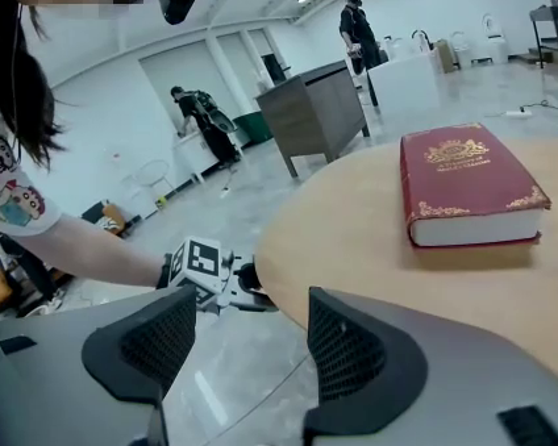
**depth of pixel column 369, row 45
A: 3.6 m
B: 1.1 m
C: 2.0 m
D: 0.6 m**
C

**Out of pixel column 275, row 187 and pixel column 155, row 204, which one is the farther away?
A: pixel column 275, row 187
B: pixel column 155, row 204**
B

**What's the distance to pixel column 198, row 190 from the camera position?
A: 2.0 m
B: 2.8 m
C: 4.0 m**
B

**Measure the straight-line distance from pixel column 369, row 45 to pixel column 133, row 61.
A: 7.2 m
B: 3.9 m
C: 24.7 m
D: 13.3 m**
B

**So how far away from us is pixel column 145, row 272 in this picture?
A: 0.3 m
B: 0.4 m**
A

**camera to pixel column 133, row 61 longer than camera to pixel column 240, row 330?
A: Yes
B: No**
A

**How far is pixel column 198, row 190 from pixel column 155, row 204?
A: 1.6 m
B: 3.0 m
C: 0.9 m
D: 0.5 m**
C

